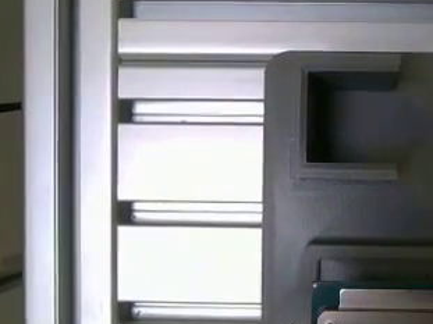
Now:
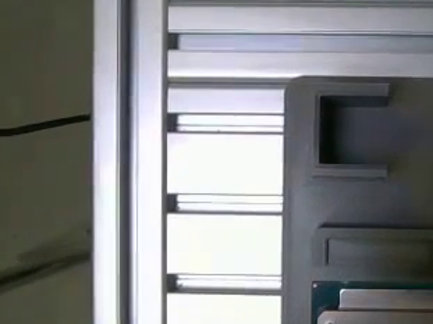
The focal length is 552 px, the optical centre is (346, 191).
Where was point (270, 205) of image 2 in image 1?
[247, 214]
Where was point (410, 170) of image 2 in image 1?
[424, 171]
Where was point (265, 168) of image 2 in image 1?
[240, 169]
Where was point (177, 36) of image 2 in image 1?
[131, 2]
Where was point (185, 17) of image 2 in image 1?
out of view
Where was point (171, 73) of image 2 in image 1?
[123, 48]
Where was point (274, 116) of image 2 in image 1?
[252, 102]
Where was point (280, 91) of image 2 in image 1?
[259, 70]
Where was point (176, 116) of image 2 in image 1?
[130, 102]
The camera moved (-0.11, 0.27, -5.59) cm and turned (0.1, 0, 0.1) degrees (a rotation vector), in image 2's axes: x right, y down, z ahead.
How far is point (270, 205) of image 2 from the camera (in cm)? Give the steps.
Same point in image 1: (247, 214)
Lens distortion: small
Corrected for the turn = (247, 214) rotated by (-0.1, 0, -0.1) degrees = (247, 215)
Shift in x = 247 − 270 = -23 px
Pixels from centre = 247 − 346 = -99 px
Depth = (focal length × move right − pixels from centre × move ahead) / shift = (552 × (-0.11) − (-99) × (-5.59)) / (-23) = (-60.72 − 553.41) / (-23) = -614.13 / (-23) = 26.7 cm
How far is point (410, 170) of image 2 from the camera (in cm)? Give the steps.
Same point in image 1: (424, 171)
Lens distortion: small
Corrected for the turn = (424, 171) rotated by (-0.1, 0, -0.1) degrees = (424, 172)
Shift in x = 424 − 410 = 14 px
Pixels from centre = 424 − 346 = 78 px
Depth = (focal length × move right − pixels from centre × move ahead) / shift = (552 × (-0.11) − 78 × (-5.59)) / 14 = (-60.72 − (-436.02)) / 14 = 375.3 / 14 = 26.8 cm
